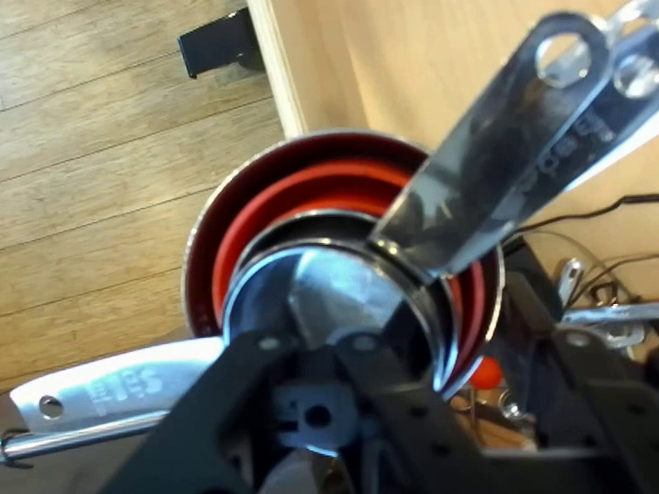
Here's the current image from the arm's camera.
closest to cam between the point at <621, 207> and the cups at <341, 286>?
The closer one is the cups at <341, 286>.
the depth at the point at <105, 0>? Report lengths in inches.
Depth: 48.7in.
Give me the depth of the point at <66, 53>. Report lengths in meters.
That's 1.265m.
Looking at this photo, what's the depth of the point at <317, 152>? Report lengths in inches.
Estimated at 7.1in.
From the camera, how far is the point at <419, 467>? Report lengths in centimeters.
The point at <419, 467> sits about 8.4cm away.
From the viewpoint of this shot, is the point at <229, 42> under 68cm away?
No
